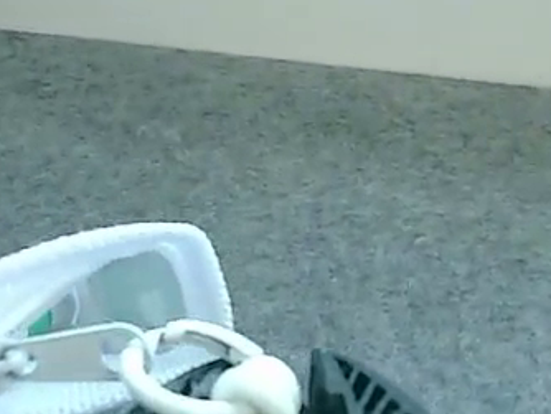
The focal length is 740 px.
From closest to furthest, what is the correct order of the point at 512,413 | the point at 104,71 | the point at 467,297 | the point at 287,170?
the point at 512,413 < the point at 467,297 < the point at 287,170 < the point at 104,71

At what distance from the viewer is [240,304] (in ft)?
1.09

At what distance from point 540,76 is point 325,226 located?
8.32 inches

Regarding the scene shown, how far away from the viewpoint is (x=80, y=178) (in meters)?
0.40

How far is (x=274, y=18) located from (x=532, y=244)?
0.23 metres

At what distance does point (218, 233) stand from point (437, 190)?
123 millimetres

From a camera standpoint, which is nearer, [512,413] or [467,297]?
[512,413]

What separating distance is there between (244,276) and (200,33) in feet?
0.71

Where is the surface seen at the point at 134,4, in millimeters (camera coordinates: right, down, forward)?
(-91, -131, 495)

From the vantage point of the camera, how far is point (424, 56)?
48.8cm

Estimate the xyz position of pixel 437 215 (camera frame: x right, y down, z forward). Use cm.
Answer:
(8.5, 0.4, 38.3)

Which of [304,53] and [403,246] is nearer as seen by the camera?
[403,246]

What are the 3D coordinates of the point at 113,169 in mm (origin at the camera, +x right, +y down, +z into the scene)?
(-86, -20, 406)

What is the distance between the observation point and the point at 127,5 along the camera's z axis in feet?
1.63

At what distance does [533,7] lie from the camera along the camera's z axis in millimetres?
460

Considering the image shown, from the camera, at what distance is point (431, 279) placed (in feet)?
1.13

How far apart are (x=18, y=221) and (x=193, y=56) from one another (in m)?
0.18

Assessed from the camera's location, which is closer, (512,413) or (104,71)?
(512,413)

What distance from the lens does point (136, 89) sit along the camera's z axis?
469 millimetres

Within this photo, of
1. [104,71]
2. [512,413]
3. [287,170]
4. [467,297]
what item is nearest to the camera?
[512,413]

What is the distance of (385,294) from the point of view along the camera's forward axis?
1.104 ft

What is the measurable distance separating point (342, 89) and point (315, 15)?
0.05m

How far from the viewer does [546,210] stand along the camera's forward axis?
1.276 feet
